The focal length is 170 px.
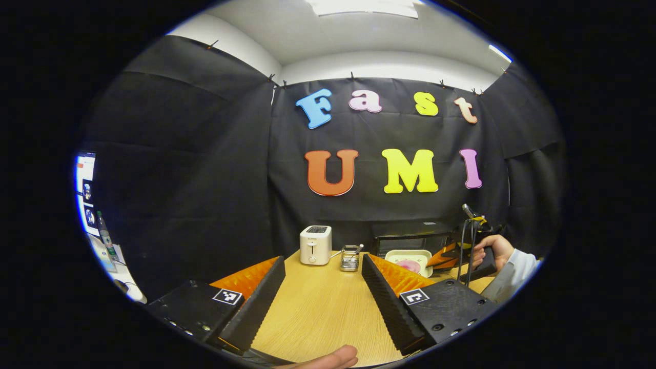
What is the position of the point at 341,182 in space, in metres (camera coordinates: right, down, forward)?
(0.091, -0.036, 0.923)

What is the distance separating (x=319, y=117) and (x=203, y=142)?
28.98 inches

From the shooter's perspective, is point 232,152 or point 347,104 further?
point 347,104

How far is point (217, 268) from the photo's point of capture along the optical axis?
1.867ft

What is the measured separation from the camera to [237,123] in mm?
724

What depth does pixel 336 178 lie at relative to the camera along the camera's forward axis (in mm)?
936

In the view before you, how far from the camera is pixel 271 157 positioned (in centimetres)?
94.4

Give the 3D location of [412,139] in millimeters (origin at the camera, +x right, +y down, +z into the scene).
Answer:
(543, -340, 877)

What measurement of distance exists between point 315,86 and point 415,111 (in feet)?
2.480

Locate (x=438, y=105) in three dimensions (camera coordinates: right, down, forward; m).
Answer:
(0.821, -0.681, 0.834)

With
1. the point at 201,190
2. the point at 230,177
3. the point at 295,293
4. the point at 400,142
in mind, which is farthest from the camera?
the point at 400,142

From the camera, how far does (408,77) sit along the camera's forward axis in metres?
0.918

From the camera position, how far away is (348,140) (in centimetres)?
95.7

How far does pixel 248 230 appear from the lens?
2.546ft

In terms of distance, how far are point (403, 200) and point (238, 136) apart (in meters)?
0.975

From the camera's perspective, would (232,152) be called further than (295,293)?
Yes

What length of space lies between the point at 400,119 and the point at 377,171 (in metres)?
0.450

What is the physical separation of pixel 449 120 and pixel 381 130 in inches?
21.10

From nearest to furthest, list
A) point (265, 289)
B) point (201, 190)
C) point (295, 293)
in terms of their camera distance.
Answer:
point (265, 289) → point (295, 293) → point (201, 190)

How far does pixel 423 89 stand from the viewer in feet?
2.834

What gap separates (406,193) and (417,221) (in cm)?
19.2

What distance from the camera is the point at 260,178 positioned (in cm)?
87.4

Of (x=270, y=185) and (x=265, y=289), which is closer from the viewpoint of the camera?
(x=265, y=289)
